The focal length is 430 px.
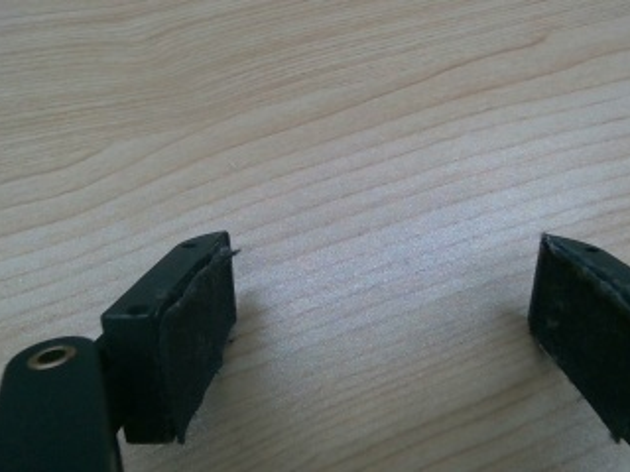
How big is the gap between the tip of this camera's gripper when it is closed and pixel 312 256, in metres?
0.02

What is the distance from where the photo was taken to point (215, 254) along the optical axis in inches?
3.29

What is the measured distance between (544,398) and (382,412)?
3.9cm

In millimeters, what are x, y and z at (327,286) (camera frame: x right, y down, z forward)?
(4, 13, 114)

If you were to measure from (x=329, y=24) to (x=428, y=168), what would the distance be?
74 mm

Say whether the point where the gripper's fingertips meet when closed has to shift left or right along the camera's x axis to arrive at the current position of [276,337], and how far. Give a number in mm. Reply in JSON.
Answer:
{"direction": "left", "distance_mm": 27}

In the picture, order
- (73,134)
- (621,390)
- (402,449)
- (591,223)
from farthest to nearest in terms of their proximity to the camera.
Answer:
(73,134) → (591,223) → (402,449) → (621,390)

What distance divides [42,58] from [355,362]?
152mm

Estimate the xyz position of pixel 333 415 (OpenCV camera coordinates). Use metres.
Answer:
(0.004, 0.042, 0.100)

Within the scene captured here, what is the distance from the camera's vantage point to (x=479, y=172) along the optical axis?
0.13 m

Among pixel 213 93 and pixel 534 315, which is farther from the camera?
pixel 213 93

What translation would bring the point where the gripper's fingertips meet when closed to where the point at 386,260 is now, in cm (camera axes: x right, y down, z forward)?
(0.3, -0.1, 0.4)

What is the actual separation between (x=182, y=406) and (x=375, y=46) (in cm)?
13.8

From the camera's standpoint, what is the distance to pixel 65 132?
5.54 inches

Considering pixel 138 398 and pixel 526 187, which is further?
pixel 526 187

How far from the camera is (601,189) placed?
12.4 centimetres

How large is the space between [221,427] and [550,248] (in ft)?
0.27

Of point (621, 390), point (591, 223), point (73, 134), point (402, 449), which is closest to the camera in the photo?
point (621, 390)

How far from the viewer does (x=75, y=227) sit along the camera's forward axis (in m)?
0.12

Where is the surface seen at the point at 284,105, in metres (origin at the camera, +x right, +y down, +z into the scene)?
(-0.010, -0.044, 0.144)

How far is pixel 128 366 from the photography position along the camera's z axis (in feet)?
0.21

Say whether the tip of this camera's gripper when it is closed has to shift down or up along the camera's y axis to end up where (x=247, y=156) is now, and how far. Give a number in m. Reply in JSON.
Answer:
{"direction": "up", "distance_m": 0.032}

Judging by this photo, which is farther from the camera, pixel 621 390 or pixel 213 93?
pixel 213 93

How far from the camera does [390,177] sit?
128 mm

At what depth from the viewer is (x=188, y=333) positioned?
2.78 inches

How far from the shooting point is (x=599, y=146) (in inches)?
5.17

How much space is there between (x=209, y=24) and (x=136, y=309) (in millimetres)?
136
